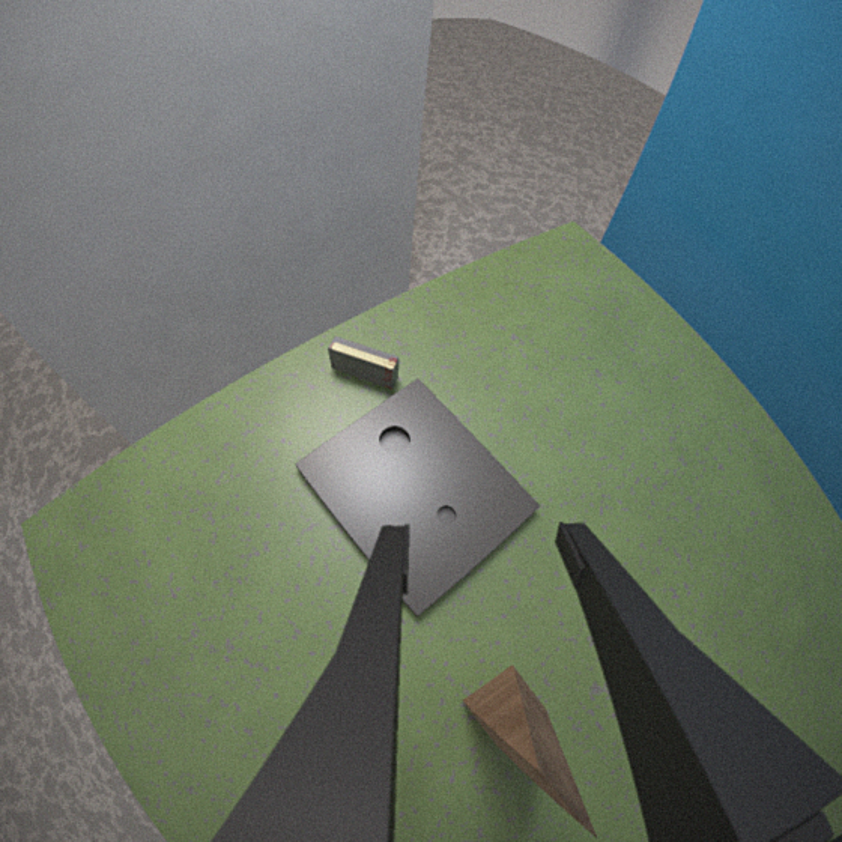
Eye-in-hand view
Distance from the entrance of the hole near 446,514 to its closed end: 0.2 in
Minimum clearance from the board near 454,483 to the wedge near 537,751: 2.7 in
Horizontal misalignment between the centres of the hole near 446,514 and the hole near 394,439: 2.7 in
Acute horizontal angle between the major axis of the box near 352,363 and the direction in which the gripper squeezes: 19°
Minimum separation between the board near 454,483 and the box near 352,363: 0.4 in
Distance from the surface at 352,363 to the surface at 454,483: 4.9 in
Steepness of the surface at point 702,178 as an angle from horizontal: 90°
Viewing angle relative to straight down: 27°
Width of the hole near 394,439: 0.9 in
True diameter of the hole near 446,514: 0.6 in
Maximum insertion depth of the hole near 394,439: 0.4 in
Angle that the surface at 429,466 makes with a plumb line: 90°
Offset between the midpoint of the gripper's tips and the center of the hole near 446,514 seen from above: 2.2 in
